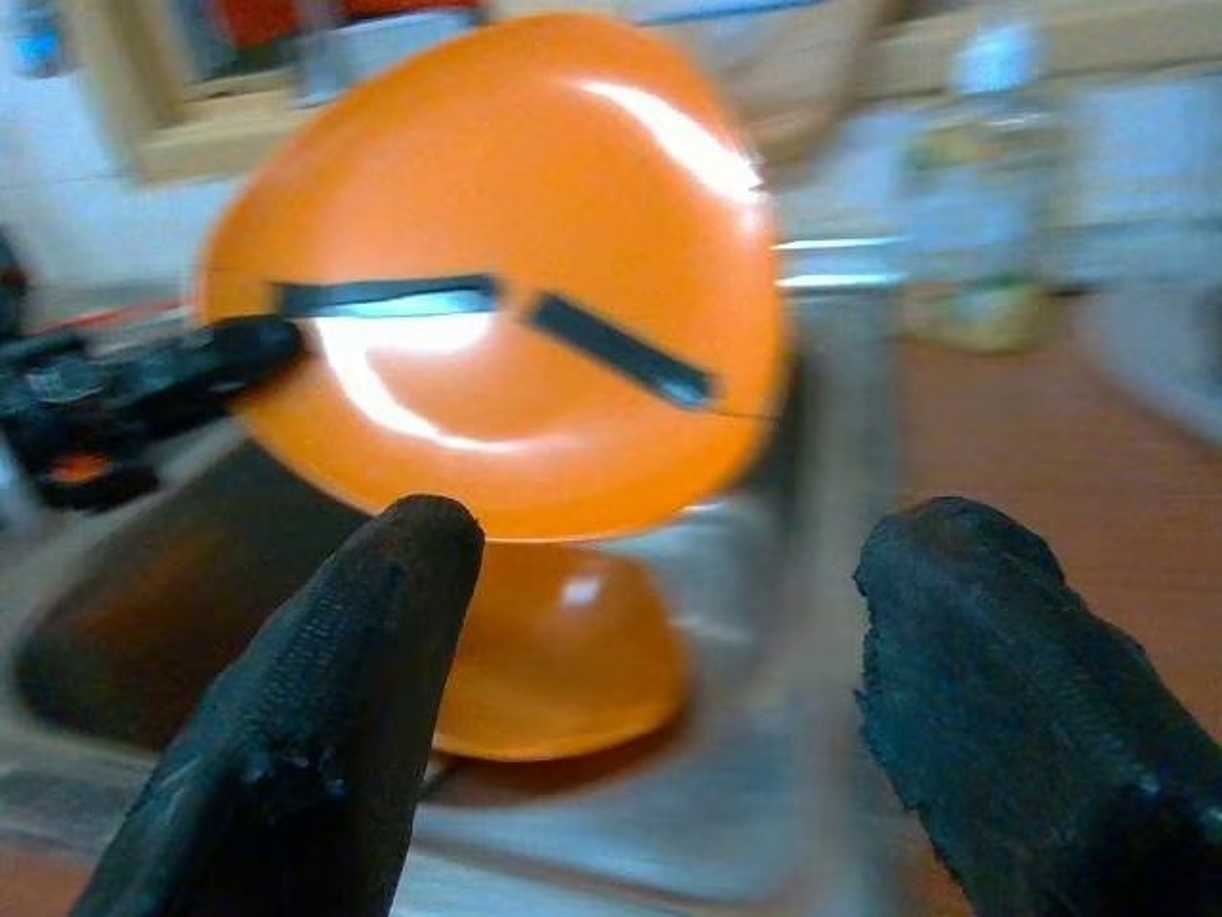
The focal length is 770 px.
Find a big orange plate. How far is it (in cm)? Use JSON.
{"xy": [545, 170], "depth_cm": 31.3}
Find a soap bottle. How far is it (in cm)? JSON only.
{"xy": [982, 157], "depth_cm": 37.4}
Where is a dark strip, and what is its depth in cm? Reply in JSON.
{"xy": [669, 377], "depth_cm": 28.0}
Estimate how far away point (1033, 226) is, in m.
0.38
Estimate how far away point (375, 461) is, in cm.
28.5
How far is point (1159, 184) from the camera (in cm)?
45.0
